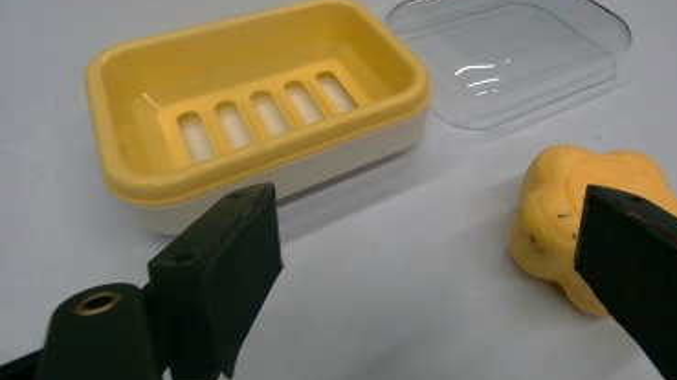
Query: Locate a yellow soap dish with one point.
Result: (257, 114)
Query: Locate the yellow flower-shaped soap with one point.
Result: (551, 217)
